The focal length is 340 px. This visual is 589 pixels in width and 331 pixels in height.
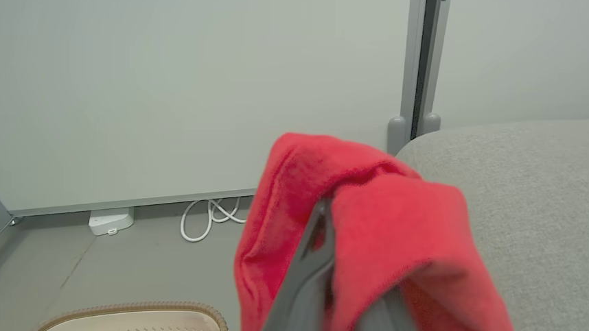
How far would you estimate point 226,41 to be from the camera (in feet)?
2.120

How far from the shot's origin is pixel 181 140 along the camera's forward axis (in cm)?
76.0

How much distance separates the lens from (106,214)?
89.0cm

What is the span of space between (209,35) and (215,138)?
0.695ft

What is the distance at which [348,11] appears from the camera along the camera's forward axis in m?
0.614

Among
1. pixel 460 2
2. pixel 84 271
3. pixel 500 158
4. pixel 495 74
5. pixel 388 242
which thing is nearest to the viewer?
pixel 388 242

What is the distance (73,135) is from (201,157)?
255 mm

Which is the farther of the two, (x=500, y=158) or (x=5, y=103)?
(x=5, y=103)

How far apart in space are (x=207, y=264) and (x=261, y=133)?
0.313 metres

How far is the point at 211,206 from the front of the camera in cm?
91.2

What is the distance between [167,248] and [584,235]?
79.8 cm

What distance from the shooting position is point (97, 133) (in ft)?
2.468

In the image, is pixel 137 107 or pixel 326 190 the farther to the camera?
pixel 137 107

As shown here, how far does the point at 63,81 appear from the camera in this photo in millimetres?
692

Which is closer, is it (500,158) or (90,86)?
(500,158)

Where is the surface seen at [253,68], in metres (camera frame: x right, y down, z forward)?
(-0.076, -0.186, 0.674)

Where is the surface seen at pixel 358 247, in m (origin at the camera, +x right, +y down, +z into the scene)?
(0.014, 0.018, 0.071)

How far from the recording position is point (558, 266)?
22.9 cm

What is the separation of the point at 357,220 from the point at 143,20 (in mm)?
671

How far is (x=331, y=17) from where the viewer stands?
24.41 inches

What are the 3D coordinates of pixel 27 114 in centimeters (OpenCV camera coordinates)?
(-52.6, -10.0, 72.9)

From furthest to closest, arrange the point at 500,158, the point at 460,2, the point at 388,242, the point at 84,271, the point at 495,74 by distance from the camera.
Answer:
the point at 84,271 > the point at 495,74 > the point at 460,2 > the point at 500,158 > the point at 388,242

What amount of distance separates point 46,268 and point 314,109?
0.703 m
